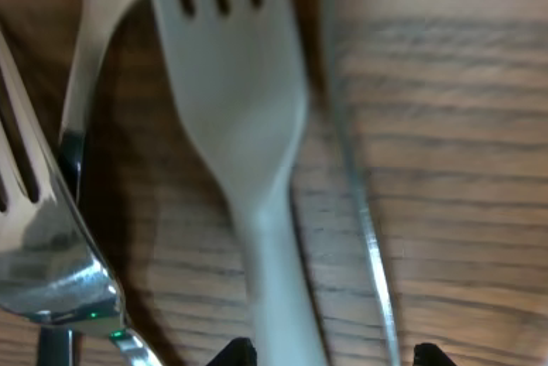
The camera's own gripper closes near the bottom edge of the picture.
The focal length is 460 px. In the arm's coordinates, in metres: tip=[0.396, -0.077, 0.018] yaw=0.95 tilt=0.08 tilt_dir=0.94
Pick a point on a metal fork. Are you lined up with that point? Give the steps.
Metal fork: pixel (28, 252)
Where the gripper would land: (324, 282)
Offset right in the picture ≈ -0.061 m
Offset up in the picture ≈ 0.022 m
Picture right, in the arm's axes = (cos(yaw), sin(yaw)) = (cos(0.95), sin(0.95)) = (0.582, 0.813)
Picture up, in the arm's axes = (-sin(yaw), cos(yaw)) = (-0.813, 0.582)
Move = offset right * picture right + offset up * picture up = -0.061 * (0.582, 0.813) + 0.022 * (-0.813, 0.582) = (-0.053, -0.037) m
Goal = tip + move = (0.396, -0.077) + (-0.053, -0.037) = (0.343, -0.114) m
Distance to move = sqrt((-0.053)^2 + (-0.037)^2) = 0.065 m
Lined up (within 0.02 m)? 0.065 >= 0.02, so no
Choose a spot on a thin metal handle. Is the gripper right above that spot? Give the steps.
Thin metal handle: pixel (134, 349)
Where the gripper would land: (324, 282)
Offset right in the picture ≈ -0.051 m
Offset up in the picture ≈ -0.019 m
Picture right, in the arm's axes = (cos(yaw), sin(yaw)) = (cos(0.95), sin(0.95)) = (0.582, 0.813)
Picture up, in the arm's axes = (-sin(yaw), cos(yaw)) = (-0.813, 0.582)
Move = offset right * picture right + offset up * picture up = -0.051 * (0.582, 0.813) + (-0.019) * (-0.813, 0.582) = (-0.014, -0.053) m
Goal = tip + move = (0.396, -0.077) + (-0.014, -0.053) = (0.382, -0.130) m
Distance to move = sqrt((-0.014)^2 + (-0.053)^2) = 0.055 m
Lined up (within 0.02 m)? 0.055 >= 0.02, so no
